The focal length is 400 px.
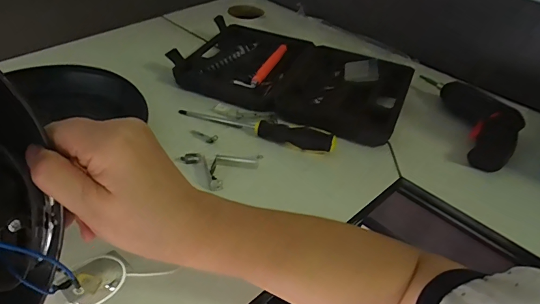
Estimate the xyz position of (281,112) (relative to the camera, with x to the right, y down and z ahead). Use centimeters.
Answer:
(1.5, -5.6, 57.3)

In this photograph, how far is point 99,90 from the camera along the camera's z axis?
0.545 meters

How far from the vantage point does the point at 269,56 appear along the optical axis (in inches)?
28.12

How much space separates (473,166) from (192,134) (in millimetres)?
372

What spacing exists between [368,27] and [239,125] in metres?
0.375

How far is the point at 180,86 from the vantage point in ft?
2.040

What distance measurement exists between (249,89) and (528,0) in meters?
0.417

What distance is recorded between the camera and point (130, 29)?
2.780 ft

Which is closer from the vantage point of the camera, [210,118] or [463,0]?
[210,118]

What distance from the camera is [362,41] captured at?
786 mm

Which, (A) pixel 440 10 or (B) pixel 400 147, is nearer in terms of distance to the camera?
(B) pixel 400 147

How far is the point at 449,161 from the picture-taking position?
0.544m

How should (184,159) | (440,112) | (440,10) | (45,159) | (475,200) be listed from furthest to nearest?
(440,10)
(440,112)
(475,200)
(184,159)
(45,159)

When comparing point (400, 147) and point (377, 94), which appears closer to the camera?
point (400, 147)

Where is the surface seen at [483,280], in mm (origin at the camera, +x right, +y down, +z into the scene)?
(145, 88, 280)

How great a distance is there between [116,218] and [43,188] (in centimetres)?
4.1

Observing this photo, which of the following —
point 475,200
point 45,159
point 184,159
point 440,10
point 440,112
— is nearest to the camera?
point 45,159

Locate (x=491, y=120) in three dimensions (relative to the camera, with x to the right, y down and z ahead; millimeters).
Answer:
(293, -42, 559)

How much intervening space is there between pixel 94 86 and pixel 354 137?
1.211 feet

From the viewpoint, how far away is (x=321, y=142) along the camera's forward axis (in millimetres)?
522

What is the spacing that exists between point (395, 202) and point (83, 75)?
471mm

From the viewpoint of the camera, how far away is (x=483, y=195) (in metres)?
0.542

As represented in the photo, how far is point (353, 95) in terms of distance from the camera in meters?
0.634
